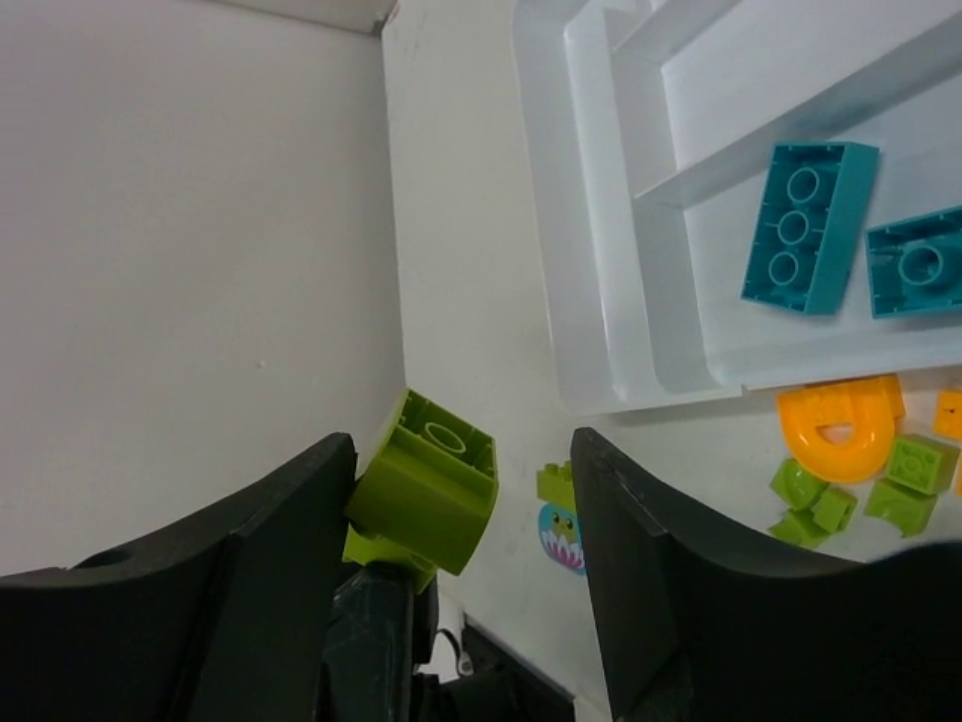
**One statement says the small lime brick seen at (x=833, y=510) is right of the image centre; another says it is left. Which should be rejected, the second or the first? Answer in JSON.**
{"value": "the second"}

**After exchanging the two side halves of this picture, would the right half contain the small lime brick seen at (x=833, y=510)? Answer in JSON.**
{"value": "no"}

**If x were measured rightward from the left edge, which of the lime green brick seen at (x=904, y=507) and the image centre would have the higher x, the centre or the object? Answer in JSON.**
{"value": "the object"}

